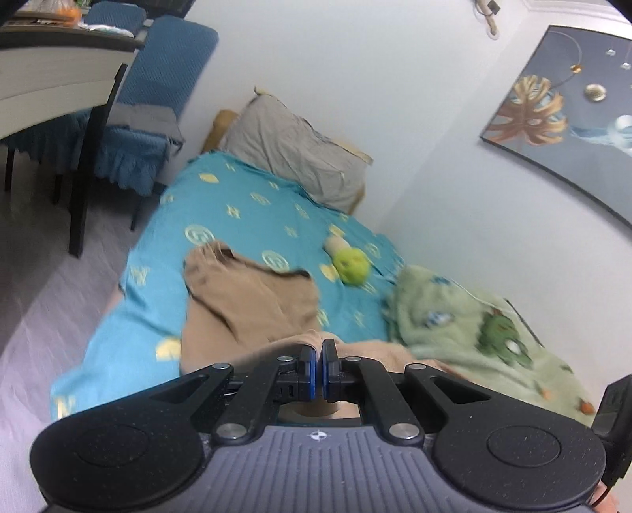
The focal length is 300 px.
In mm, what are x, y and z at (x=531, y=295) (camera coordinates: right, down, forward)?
(749, 63, 856)

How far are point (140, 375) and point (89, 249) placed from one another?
0.873m

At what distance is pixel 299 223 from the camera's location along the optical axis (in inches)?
41.22

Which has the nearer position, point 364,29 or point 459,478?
point 459,478

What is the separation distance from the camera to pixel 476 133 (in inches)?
49.22

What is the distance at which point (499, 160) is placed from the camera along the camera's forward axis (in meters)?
1.106

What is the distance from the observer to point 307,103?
1.258 m

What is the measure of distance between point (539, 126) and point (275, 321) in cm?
131.3

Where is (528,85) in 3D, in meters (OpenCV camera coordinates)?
(1.026, -0.936, 0.947)

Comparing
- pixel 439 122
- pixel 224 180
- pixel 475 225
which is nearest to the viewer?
pixel 224 180

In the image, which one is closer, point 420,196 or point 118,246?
point 118,246

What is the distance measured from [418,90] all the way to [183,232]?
138.9cm

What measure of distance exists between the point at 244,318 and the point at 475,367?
474mm

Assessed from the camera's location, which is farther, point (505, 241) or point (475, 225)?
point (475, 225)

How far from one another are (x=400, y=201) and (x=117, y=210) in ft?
4.956

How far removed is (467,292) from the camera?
0.736m

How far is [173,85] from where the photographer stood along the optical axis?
3.412 feet

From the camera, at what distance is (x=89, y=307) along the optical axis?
74.2 centimetres

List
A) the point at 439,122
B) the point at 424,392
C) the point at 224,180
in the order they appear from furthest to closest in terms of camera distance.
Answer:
the point at 439,122 > the point at 224,180 > the point at 424,392

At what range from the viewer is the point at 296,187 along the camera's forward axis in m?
1.267

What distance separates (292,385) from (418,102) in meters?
1.665

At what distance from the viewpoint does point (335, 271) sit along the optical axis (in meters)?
0.900

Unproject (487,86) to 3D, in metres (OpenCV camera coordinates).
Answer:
(0.948, -1.073, 1.218)
